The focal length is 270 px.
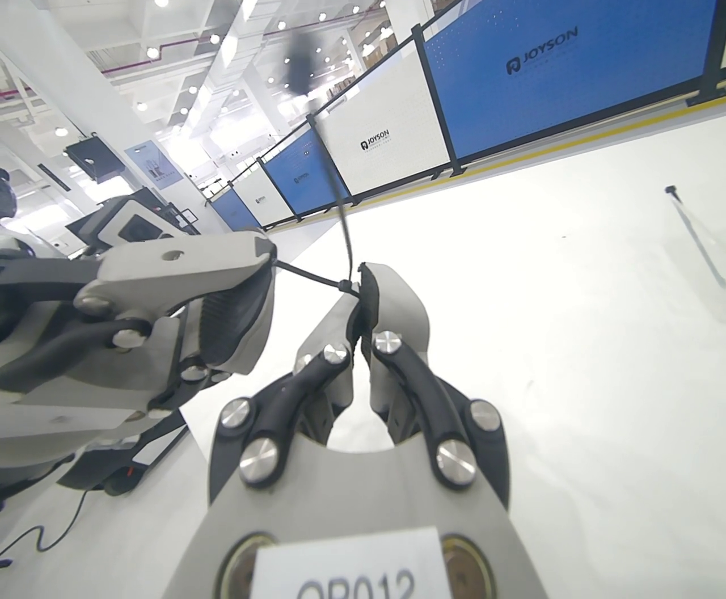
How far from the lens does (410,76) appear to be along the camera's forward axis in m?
2.011

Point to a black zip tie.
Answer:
(309, 277)

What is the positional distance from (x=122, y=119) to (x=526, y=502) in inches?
244.22

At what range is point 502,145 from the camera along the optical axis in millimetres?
2052

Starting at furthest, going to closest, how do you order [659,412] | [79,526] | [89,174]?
[89,174] → [79,526] → [659,412]

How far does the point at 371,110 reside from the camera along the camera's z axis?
7.638 ft

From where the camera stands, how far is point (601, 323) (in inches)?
7.26

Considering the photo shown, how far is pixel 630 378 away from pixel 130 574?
5.642 ft

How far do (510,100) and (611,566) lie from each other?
2.428m

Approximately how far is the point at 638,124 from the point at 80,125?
6.513 meters

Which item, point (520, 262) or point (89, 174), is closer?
point (520, 262)

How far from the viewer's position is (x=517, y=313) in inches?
8.78

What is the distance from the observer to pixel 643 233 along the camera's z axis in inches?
8.87

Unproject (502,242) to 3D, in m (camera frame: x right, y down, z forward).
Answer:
(0.164, -0.052, 0.310)

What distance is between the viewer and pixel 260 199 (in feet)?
12.715

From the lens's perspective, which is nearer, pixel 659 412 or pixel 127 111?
pixel 659 412

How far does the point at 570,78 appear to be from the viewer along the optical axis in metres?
1.619

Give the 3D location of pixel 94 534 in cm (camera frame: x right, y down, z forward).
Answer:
(-136.5, 124.3, 122.5)
